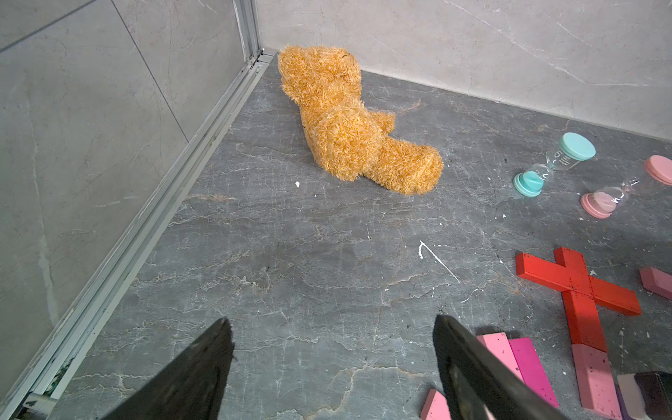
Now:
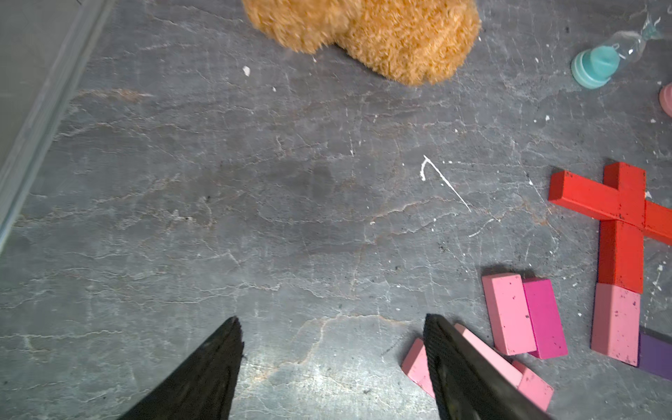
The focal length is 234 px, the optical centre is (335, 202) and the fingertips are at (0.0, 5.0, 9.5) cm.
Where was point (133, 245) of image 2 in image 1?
[212, 302]
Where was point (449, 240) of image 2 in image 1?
[446, 305]
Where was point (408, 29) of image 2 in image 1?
[401, 165]
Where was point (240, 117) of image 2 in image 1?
[292, 213]
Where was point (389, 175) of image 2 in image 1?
[396, 254]
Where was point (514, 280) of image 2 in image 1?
[501, 337]
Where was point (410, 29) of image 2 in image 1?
[403, 165]
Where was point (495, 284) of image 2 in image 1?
[486, 339]
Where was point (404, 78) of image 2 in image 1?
[401, 191]
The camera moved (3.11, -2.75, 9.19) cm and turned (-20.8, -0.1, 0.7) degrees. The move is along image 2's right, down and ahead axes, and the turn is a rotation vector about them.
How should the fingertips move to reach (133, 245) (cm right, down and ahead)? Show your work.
Same point in image 1: (212, 302)
Lens distortion: small
With the camera's turn undone = (212, 302) rotated by (20.8, 0.1, -0.7) degrees = (223, 213)
Shift in x = 223 - 133 = 90 px
Pixels from centre = 223 - 335 = -112 px
Depth = (focal length * move right - pixels from centre * move ahead) / shift = (234 * 3.11 - (-112) * 9.19) / 90 = (727.74 - (-1029.28)) / 90 = 1757.02 / 90 = 19.5 cm
Right of the camera ~ -16.8 cm
Down from the camera ~ 3.4 cm
Offset = (right, down, depth) - fingertips = (-16.8, 3.4, 19.5) - (0.0, 5.0, 9.5) = (-16.8, -1.6, 10.0) cm
If I closed now, would that point be between the fingertips? no
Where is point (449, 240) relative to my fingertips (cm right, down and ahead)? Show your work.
Same point in image 1: (446, 305)
Lens distortion: small, but non-square pixels can throw off triangulation
Depth by eye ~ 22.5 cm
Right of the camera ~ 11.1 cm
Down from the camera ~ 3.5 cm
Offset = (right, down, depth) - fingertips = (11.1, 3.5, 22.5) - (0.0, 5.0, 9.5) = (11.1, -1.5, 13.0) cm
If I closed now, would that point be between the fingertips? no
